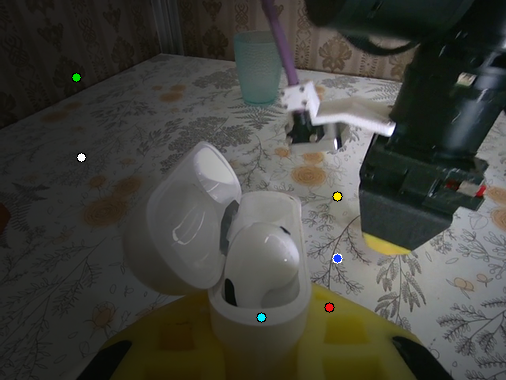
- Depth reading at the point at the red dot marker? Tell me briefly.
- Looks like 0.072 meters.
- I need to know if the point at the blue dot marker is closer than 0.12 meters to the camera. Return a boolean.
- False
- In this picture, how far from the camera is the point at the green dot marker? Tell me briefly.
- Depth: 0.561 meters.
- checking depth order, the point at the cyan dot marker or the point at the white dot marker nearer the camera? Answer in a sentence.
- The point at the cyan dot marker is in front.
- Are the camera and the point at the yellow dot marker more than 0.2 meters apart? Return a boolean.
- True
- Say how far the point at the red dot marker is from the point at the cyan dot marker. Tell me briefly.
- About 0.024 meters, straight-line.
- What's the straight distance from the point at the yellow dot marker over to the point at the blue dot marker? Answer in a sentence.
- That's roughly 0.083 meters.
